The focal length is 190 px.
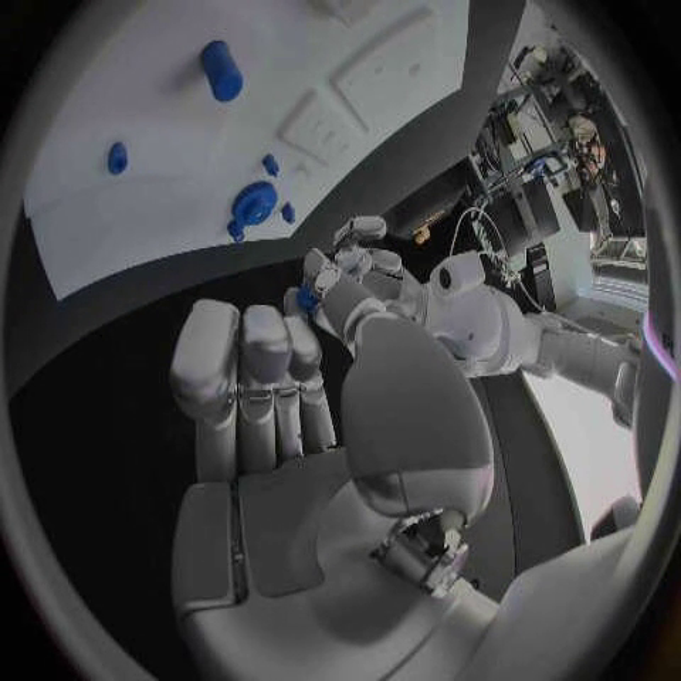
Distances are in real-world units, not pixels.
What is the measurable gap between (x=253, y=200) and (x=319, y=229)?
279mm

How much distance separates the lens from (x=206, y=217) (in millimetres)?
173

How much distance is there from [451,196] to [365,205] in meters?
0.924

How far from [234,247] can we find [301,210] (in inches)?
4.89

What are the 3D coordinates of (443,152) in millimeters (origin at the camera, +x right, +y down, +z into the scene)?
(265, -368, 339)

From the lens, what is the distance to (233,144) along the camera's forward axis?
0.118 m

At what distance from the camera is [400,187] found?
17.90 inches

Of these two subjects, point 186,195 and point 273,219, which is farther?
point 273,219

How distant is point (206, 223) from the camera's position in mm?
180

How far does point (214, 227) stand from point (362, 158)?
23.0cm

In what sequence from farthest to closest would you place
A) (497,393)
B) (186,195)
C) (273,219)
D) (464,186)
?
(497,393) > (464,186) > (273,219) > (186,195)

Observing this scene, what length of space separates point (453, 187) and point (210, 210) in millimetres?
1304

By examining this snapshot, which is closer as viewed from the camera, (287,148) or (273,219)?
(287,148)

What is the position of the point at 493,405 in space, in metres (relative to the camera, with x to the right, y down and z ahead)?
(1.661, 0.549, 1.569)

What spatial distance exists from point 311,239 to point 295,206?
198 millimetres

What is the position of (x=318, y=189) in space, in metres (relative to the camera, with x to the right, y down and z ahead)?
(-0.026, -0.192, 0.269)

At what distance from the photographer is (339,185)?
0.303 meters

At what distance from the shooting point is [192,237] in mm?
181

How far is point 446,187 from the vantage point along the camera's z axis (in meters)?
0.924

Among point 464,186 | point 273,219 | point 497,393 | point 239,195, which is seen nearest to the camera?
point 239,195

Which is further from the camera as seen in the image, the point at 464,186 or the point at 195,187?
the point at 464,186

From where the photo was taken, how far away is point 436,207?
3.382ft

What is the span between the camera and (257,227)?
26.5 centimetres
